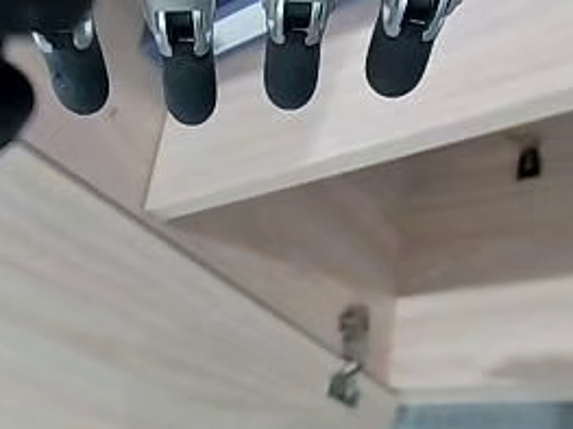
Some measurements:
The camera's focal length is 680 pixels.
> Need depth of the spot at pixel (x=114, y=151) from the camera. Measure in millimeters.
About 467 mm.
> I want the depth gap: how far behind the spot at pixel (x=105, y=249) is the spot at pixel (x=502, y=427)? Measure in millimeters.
About 263 mm.
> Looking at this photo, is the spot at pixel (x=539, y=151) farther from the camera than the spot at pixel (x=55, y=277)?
Yes.
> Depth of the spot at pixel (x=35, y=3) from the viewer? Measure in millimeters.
About 60 mm.
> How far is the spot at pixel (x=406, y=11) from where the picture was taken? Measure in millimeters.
About 153 mm.
